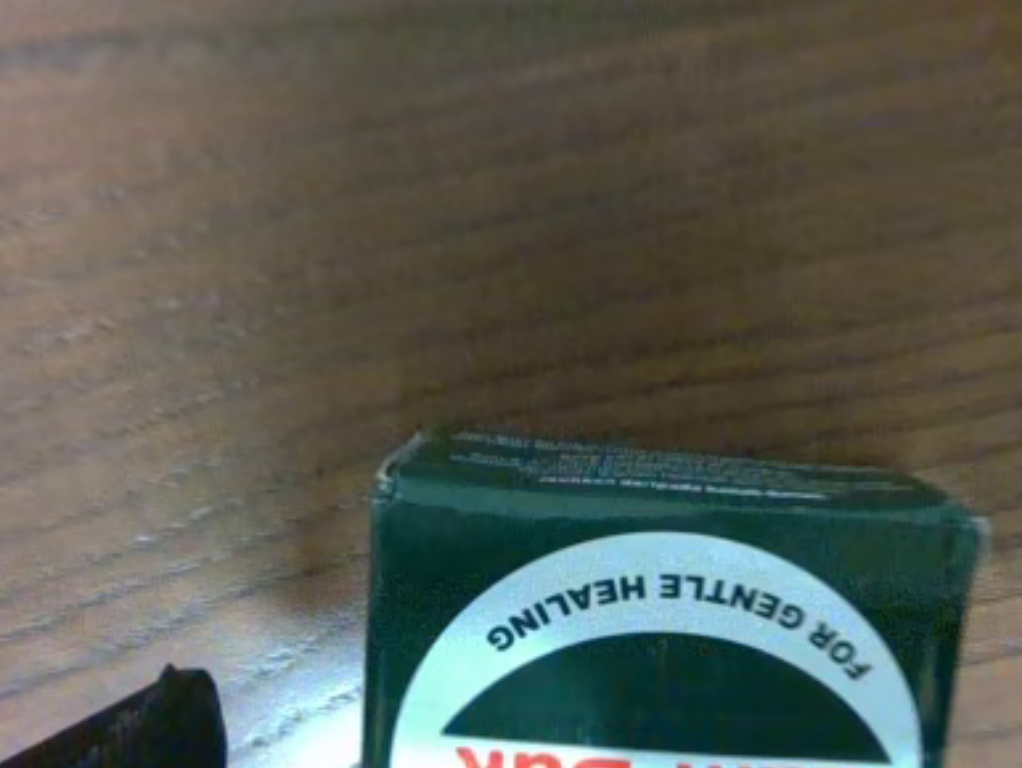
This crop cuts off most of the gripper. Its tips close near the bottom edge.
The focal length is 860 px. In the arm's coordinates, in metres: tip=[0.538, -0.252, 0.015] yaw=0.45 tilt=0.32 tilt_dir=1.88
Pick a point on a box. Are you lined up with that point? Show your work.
Box: at (668, 621)
Spot straight below the gripper: (625, 746)
Offset right in the image ≈ 0.004 m
Offset up in the image ≈ 0.016 m
Image right, in the arm's axes = (cos(yaw), sin(yaw)) = (cos(0.45), sin(0.45)) = (0.900, 0.435)
Image up, in the arm's axes = (-sin(yaw), cos(yaw)) = (-0.435, 0.900)
Move = offset right * image right + offset up * image up = 0.004 * (0.900, 0.435) + 0.016 * (-0.435, 0.900) = (-0.003, 0.016) m
New position = tip + move = (0.538, -0.252) + (-0.003, 0.016) = (0.535, -0.236) m
Length of the move = sqrt((-0.003)^2 + 0.016^2) = 0.016 m
Lined up (within 0.02 m)? 0.016 < 0.02, so yes
